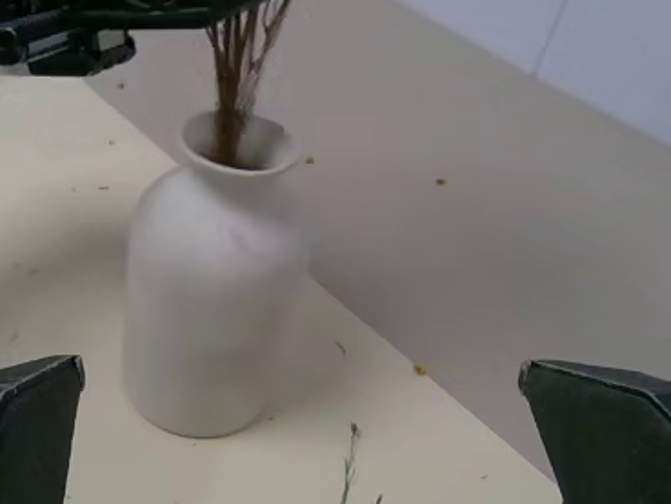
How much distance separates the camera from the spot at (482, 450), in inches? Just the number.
14.6

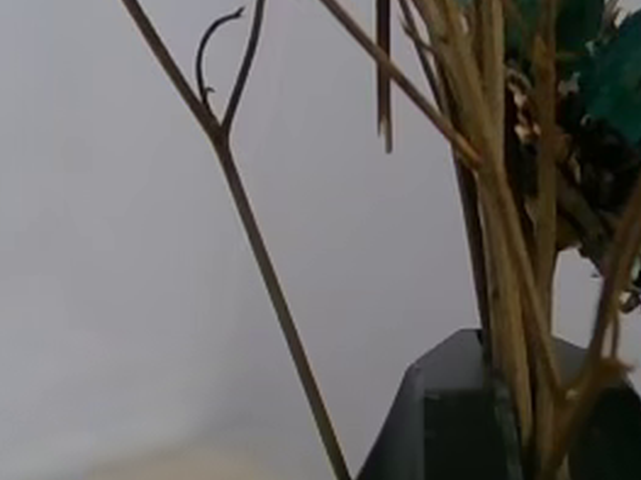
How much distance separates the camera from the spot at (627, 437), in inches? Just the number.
2.7

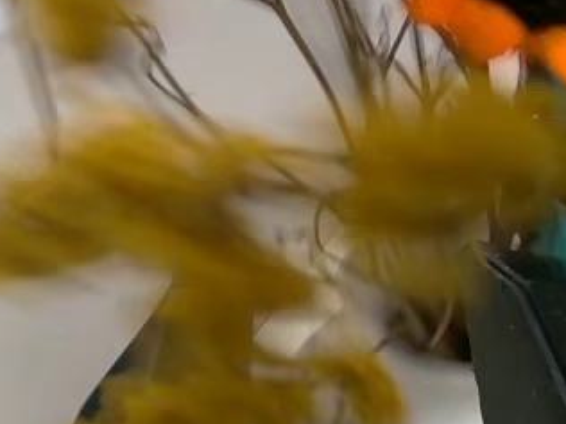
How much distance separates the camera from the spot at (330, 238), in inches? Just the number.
3.6

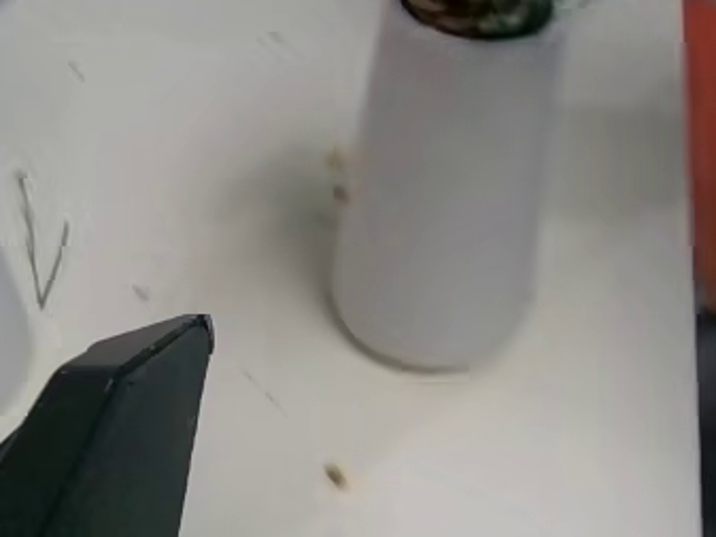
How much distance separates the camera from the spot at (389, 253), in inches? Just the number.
11.3

